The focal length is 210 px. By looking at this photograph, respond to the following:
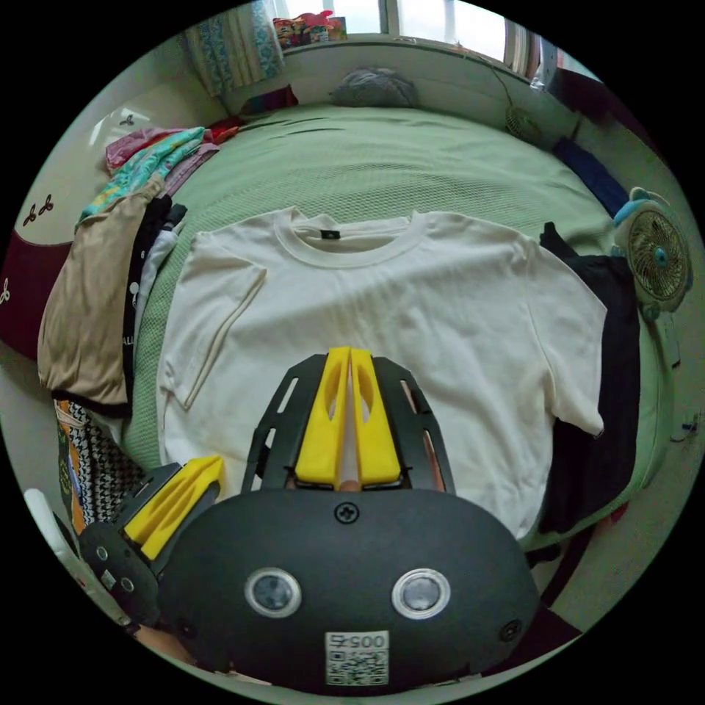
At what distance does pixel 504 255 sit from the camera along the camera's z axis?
190mm

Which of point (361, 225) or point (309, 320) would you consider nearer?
point (309, 320)

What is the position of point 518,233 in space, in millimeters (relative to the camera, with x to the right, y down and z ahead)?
(210, -153, 180)

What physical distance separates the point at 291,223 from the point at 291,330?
15.4 cm

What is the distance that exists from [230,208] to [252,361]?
11.59 inches

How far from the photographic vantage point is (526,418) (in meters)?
0.16

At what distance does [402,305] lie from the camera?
19.4 centimetres

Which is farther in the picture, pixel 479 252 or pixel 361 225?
pixel 361 225

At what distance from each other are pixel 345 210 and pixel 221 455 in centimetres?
34.6

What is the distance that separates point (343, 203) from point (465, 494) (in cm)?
38.1

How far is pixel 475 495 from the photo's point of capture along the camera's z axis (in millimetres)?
143

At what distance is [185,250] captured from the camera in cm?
24.9

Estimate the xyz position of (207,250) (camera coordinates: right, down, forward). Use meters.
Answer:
(-0.198, -0.143, 0.218)

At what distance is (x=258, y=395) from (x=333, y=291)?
12.9cm

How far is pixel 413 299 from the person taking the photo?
0.637ft

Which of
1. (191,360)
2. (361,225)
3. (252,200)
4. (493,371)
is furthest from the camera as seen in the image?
(252,200)

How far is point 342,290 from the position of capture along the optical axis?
0.659 feet

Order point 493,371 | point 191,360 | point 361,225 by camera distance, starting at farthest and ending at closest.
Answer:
point 361,225, point 191,360, point 493,371

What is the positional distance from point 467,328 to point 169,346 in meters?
0.36

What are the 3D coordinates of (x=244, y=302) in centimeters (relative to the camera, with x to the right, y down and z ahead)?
(-12.3, -6.0, 21.4)

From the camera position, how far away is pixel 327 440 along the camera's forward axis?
7.0 centimetres

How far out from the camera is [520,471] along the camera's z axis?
0.472 feet

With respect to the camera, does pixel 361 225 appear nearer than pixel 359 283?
No
